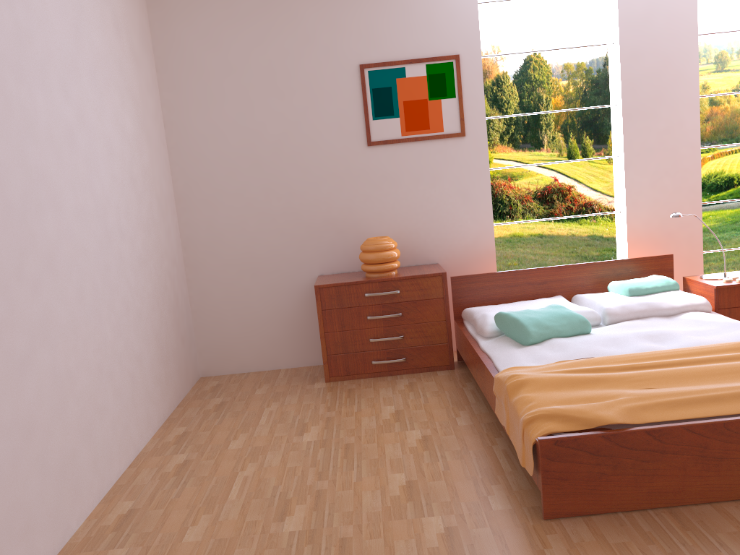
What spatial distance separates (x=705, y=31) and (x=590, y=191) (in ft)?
5.69

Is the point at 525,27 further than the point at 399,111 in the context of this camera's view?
Yes

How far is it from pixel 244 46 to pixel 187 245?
4.40ft

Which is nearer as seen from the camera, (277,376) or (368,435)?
(368,435)

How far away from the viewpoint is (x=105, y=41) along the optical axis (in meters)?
3.30

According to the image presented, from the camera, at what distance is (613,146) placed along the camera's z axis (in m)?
4.39

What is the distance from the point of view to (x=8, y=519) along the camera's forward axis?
205 centimetres

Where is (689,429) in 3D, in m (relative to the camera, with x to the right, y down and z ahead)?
(1.08, 0.52, 2.18)

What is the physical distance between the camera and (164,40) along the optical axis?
13.4 feet

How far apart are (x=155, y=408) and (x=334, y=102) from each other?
2177 mm

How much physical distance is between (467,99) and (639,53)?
45.2 inches

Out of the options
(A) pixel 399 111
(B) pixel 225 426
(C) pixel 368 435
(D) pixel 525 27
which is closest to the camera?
(C) pixel 368 435

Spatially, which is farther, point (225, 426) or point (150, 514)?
point (225, 426)

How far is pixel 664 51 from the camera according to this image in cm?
414

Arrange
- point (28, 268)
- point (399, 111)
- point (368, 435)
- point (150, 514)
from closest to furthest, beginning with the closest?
1. point (28, 268)
2. point (150, 514)
3. point (368, 435)
4. point (399, 111)

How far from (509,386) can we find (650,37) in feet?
9.11

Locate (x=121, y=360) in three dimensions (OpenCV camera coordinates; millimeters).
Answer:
(-1194, 398, 3083)

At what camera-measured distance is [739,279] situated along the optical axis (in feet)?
12.2

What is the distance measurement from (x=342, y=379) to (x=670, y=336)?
1897mm

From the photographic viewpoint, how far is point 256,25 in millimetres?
4075

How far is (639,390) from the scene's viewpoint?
246cm

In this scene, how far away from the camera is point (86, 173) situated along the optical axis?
9.51ft

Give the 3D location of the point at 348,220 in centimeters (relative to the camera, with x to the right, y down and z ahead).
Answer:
(-14, -38, 427)
